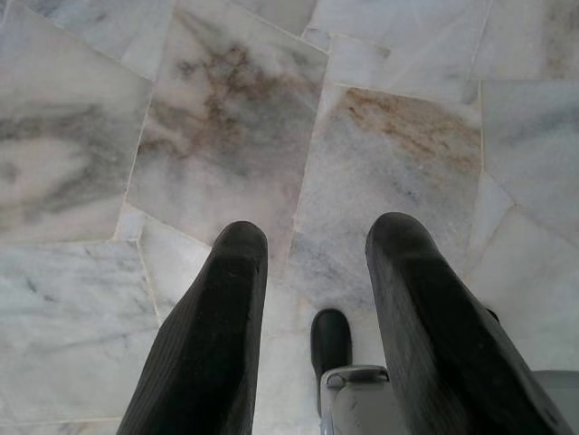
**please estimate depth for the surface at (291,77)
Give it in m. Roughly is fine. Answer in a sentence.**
Looking through the camera, the surface at (291,77) is about 0.69 m away.

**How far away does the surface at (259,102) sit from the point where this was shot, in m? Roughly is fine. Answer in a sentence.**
The estimated depth of the surface at (259,102) from the camera is 0.69 m.

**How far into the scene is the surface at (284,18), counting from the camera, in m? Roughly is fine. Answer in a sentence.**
The surface at (284,18) has a depth from the camera of 0.70 m.

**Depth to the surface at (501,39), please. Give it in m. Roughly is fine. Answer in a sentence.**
Measured from the camera, the surface at (501,39) is 0.69 m away.

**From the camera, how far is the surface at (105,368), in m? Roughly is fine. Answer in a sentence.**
The picture puts the surface at (105,368) at a depth of 0.66 m.

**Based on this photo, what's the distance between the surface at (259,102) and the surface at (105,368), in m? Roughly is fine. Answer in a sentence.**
The surface at (105,368) lies at a distance from the surface at (259,102) of about 0.56 m.

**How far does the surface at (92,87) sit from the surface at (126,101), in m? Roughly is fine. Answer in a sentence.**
Going straight from the surface at (126,101) to the surface at (92,87) covers 0.07 m.

